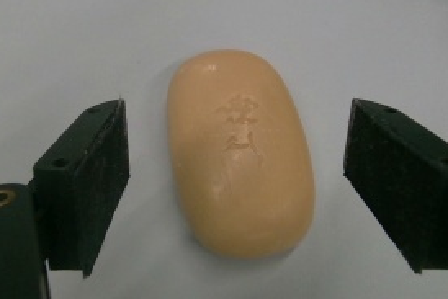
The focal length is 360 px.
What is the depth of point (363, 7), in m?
0.212
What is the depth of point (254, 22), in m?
0.201
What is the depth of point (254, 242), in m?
0.131
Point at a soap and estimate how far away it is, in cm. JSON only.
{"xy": [241, 151], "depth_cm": 13.9}
